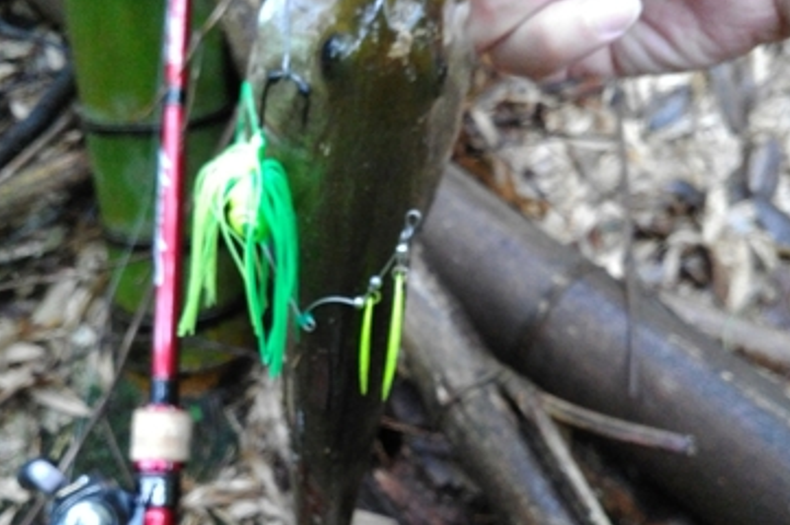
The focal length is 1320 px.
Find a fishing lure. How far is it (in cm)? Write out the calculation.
Pixel: (246, 235)
Opposite edges: (241, 88), (272, 375)
Apparent size = √((272 - 241)² + (375 - 88)²) = 289 px
Real size ≈ 9.8 cm
Distance = focal length · real size / apparent size = 1320 · 9.8 / 289 = 44.8 cm
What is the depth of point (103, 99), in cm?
68.1
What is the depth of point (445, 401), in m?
0.663
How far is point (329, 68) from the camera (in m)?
0.429
